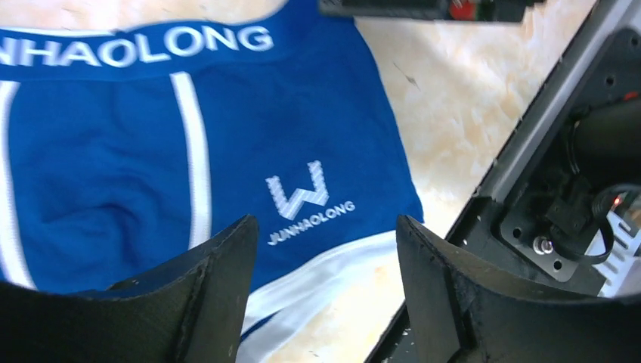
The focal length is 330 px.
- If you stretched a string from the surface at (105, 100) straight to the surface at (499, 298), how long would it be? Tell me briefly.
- Estimated: 21.7cm.
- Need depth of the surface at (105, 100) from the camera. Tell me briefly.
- 18.9cm.
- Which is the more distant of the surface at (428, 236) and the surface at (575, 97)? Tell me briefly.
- The surface at (575, 97) is the more distant one.
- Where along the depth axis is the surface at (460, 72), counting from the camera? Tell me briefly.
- I'd estimate 23.7cm.
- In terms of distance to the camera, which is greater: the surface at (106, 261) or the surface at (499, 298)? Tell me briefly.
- The more distant is the surface at (106, 261).
